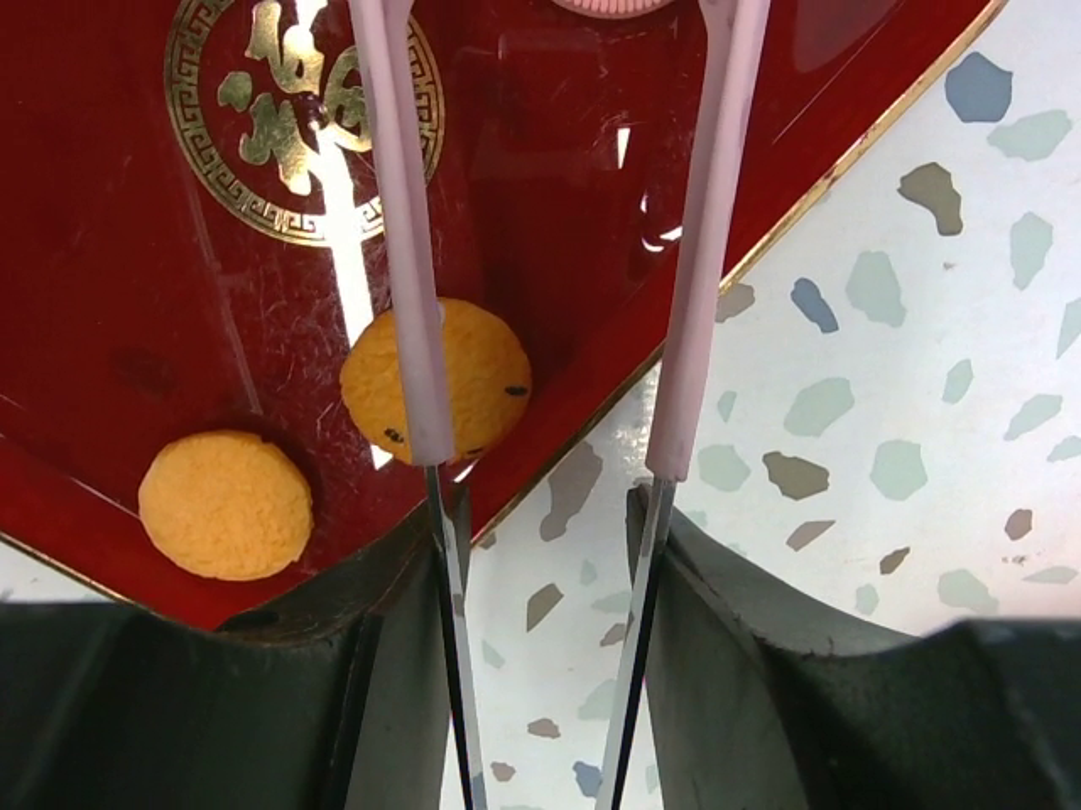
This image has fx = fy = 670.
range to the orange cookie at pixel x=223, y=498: 160 mm
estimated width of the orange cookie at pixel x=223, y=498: 42 mm
